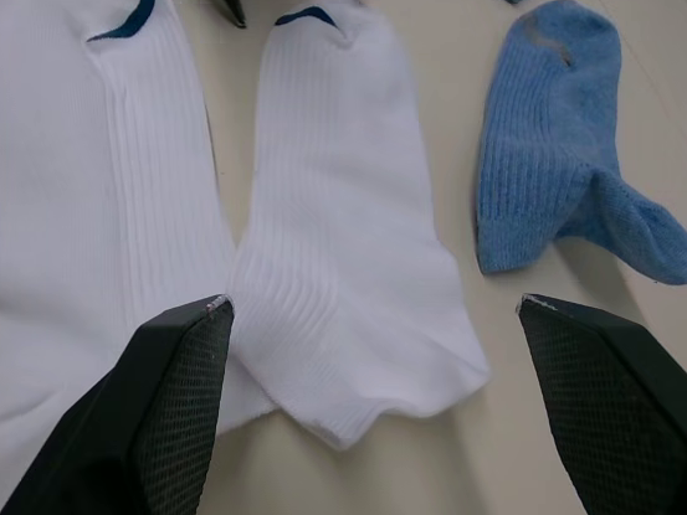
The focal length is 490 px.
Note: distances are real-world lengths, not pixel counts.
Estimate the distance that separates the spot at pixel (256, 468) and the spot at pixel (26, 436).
Estimated: 0.062 metres.
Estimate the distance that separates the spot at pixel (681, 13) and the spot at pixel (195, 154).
Estimated: 0.375 metres.
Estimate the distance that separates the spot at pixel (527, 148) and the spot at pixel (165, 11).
Estimated: 0.164 metres.
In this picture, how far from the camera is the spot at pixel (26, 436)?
Its depth is about 0.125 metres.
